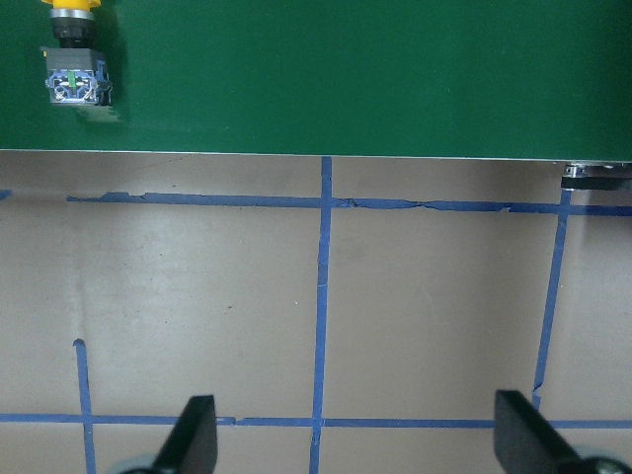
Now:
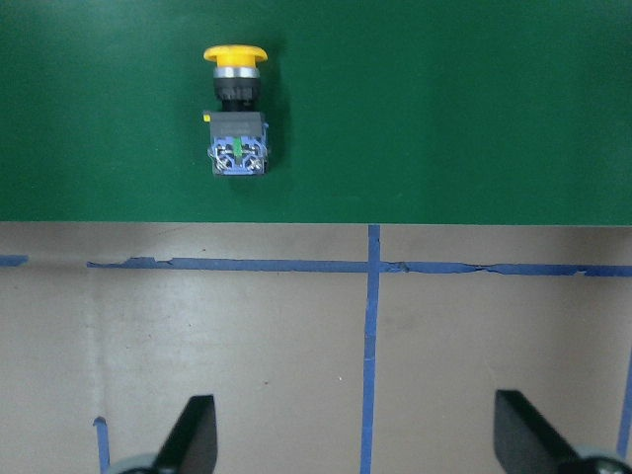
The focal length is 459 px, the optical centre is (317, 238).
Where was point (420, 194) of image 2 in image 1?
[359, 128]
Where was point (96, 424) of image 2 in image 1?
[75, 345]
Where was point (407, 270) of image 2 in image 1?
[355, 205]
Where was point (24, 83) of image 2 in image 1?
[9, 23]
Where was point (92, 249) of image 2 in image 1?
[71, 184]
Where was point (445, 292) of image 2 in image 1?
[389, 226]
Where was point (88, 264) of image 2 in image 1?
[68, 198]
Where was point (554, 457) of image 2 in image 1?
on the gripper
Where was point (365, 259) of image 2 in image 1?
[319, 195]
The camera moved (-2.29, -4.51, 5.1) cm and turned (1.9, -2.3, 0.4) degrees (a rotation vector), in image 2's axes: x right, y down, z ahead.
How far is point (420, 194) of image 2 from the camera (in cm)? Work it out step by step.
Same point in image 1: (359, 128)
Lens distortion: small
Corrected for the turn = (359, 128) rotated by (-1.9, 2.3, -0.4) degrees = (377, 143)
Parallax in y = 143 - 194 = -51 px
Pixels from centre = 143 - 238 = -95 px
Depth = (focal length * move down - pixels from centre * move ahead) / parallax = (459 * (-4.51) - (-95) * 5.1) / (-51) = (-2070.09 - (-484.5)) / (-51) = -1585.59 / (-51) = 31.1 cm
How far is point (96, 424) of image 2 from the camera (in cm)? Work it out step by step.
Same point in image 1: (75, 345)
Lens distortion: small
Corrected for the turn = (75, 345) rotated by (-1.9, 2.3, -0.4) degrees = (97, 360)
Parallax in y = 360 - 424 = -64 px
Pixels from centre = 360 - 238 = 122 px
Depth = (focal length * move down - pixels from centre * move ahead) / parallax = (459 * (-4.51) - 122 * 5.1) / (-64) = (-2070.09 - 622.2) / (-64) = -2692.29 / (-64) = 42.1 cm
